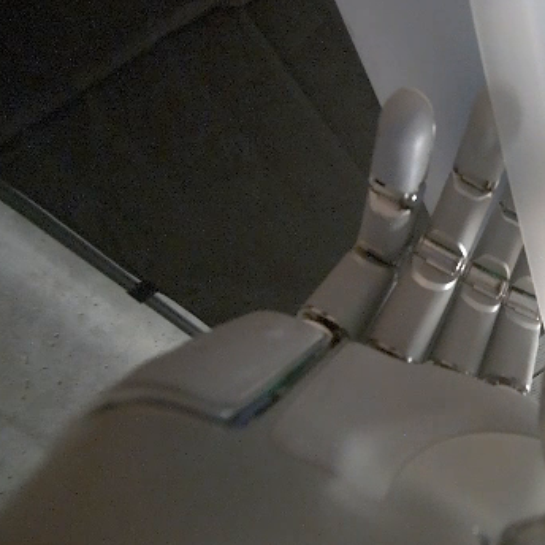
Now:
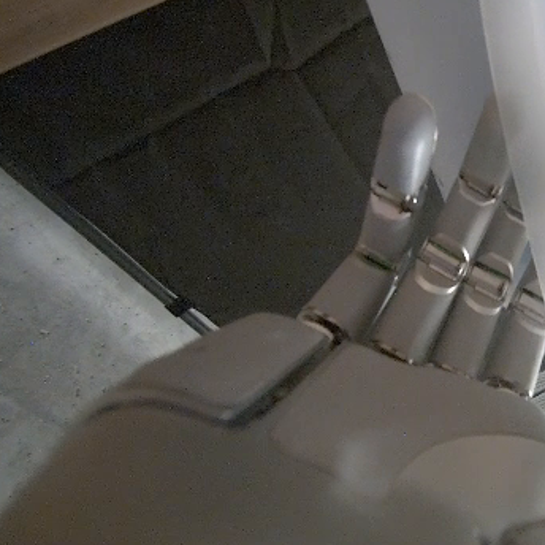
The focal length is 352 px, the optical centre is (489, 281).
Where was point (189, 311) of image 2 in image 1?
[155, 296]
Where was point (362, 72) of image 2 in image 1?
[318, 6]
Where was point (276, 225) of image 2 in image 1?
[241, 191]
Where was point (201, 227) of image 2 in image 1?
[158, 198]
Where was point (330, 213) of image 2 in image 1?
[299, 173]
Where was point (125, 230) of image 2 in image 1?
[71, 206]
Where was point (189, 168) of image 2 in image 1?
[136, 129]
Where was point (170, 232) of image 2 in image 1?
[123, 205]
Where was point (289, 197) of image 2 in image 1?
[252, 157]
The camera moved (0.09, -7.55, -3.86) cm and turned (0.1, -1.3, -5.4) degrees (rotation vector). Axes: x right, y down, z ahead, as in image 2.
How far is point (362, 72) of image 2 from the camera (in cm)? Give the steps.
Same point in image 1: (318, 6)
Lens distortion: small, but non-square pixels can throw off triangulation
Depth by eye: about 51.2 cm
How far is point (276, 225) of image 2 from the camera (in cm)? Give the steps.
Same point in image 1: (241, 191)
Lens distortion: small, but non-square pixels can throw off triangulation
Depth by eye: about 58.8 cm
